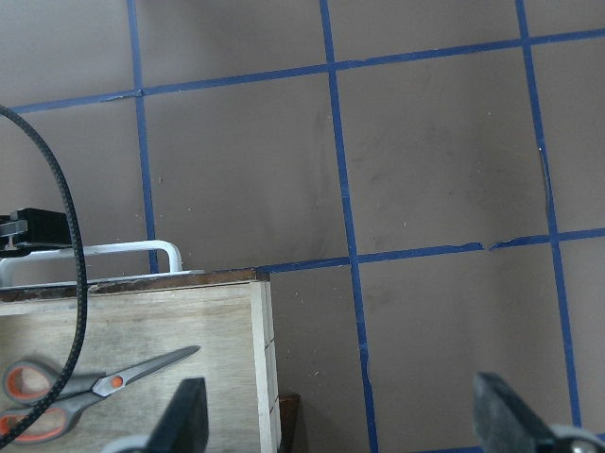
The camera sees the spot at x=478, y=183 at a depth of 52.6 cm.
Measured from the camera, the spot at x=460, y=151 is 52.9 cm away.
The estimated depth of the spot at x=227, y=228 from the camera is 54.0 cm.
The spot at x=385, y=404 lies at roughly 52.1 cm from the camera.
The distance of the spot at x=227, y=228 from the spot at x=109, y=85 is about 23.7 cm.
